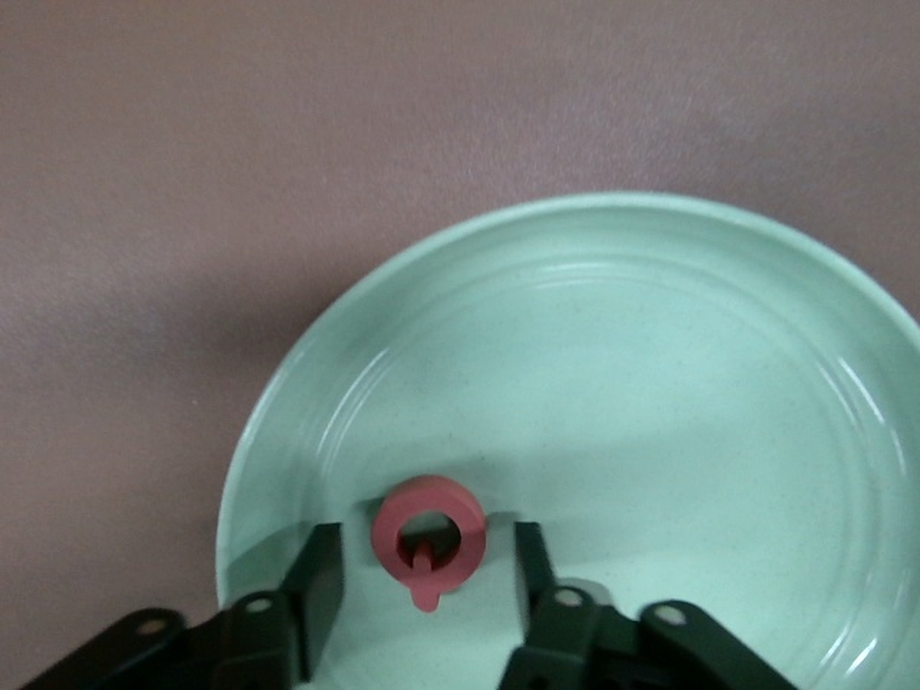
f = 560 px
Query: Relative to the mint green plate located at x=689, y=433, is the camera's pointing error a leftward one?
A. no
B. yes
Result: B
Query: Hit the mint green plate located at x=689, y=433 from its left side, as seen in the image: would it move toward the picture's middle?
A. yes
B. no
Result: B
